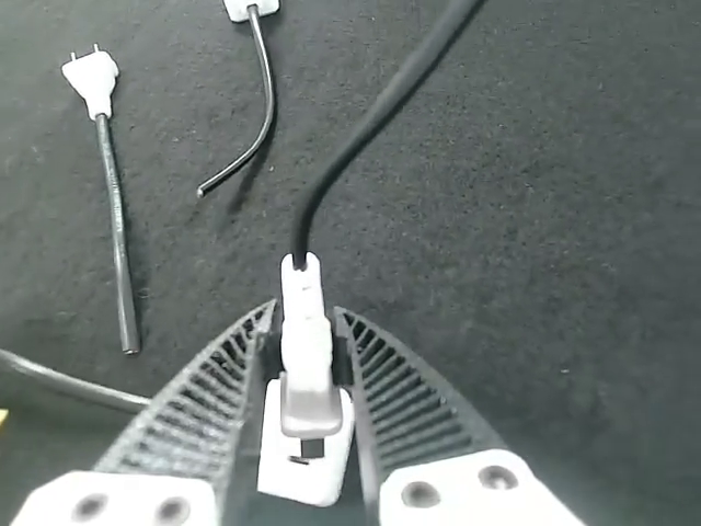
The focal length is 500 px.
Query: What's the camera's distance to the plug at (303, 334)? A rough figure will do.
Result: 12 centimetres
Query: What's the camera's distance to the socket at (294, 464)? A rough figure will do.
Result: 13 centimetres
Query: What's the camera's distance to the spot at pixel (380, 289)? A rough figure will do.
Result: 17 centimetres
Query: What's the camera's distance to the spot at pixel (546, 115)? A rough figure will do.
Result: 20 centimetres
